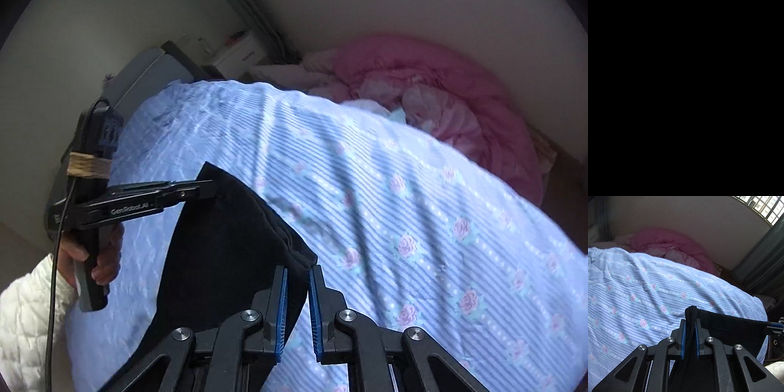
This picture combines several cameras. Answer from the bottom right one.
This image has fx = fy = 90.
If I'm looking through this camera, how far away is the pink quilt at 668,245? 771mm
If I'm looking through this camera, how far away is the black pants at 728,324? 138mm
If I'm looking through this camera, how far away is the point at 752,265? 877mm
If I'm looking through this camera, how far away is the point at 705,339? 75mm
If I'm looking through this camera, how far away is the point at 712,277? 349mm
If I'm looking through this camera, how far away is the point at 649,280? 245mm
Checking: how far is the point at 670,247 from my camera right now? 773mm
